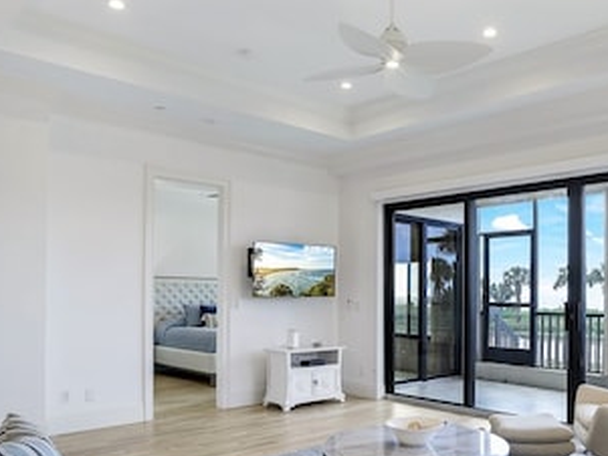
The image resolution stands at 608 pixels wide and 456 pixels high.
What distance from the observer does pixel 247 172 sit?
6.73 metres

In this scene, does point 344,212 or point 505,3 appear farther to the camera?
point 344,212

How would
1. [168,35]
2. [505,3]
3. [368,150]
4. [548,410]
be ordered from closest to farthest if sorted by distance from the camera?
[505,3] → [168,35] → [548,410] → [368,150]

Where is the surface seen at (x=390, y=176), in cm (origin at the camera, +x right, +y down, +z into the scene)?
(102, -57, 672)

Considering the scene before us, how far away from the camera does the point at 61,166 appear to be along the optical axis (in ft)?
18.4

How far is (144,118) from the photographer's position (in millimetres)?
5880

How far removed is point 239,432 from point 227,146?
9.83ft

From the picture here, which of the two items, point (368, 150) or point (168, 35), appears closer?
point (168, 35)

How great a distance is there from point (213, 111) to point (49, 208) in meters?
1.62

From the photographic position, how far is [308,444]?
469cm

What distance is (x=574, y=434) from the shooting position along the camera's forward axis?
347cm

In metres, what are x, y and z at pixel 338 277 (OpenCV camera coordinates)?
(0.46, 0.63, 7.31)

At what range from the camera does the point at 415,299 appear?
22.2 feet

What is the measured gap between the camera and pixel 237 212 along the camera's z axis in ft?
21.6

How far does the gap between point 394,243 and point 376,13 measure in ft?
10.6

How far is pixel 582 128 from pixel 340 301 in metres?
3.55

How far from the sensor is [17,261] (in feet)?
16.8

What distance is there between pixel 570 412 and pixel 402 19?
372 cm

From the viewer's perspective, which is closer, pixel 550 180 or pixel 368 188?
pixel 550 180

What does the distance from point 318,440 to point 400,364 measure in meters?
2.23

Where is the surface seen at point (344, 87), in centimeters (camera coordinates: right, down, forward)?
(41, -126, 558)

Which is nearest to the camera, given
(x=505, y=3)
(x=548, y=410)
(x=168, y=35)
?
(x=505, y=3)

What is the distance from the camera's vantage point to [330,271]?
7.08m
